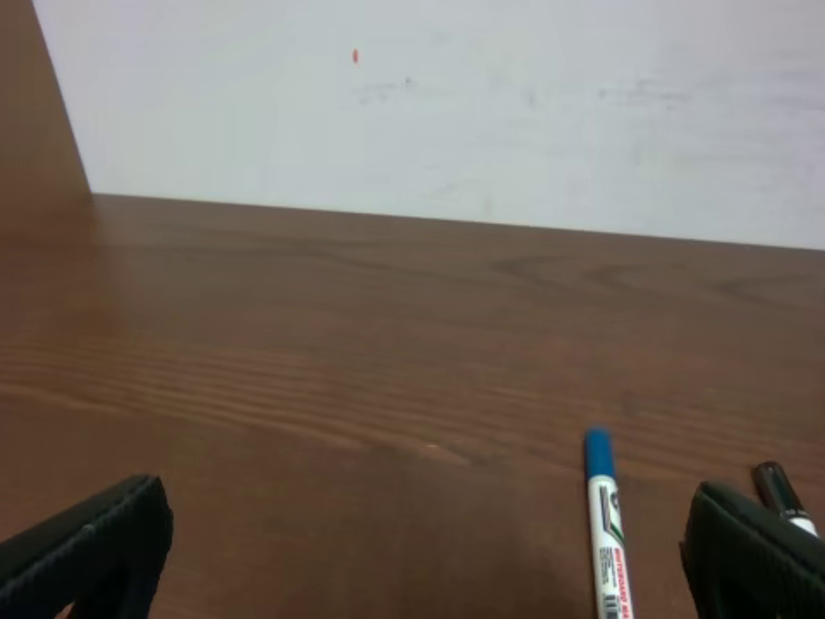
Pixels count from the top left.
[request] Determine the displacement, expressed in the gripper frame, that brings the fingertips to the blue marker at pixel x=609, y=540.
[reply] right: 3.5 inches; down: 5.5 inches; forward: 4.6 inches
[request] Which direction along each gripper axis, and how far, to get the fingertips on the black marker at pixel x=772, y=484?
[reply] right: 7.4 inches; down: 5.6 inches; forward: 6.2 inches
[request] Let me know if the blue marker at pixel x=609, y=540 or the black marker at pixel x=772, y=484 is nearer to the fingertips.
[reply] blue marker
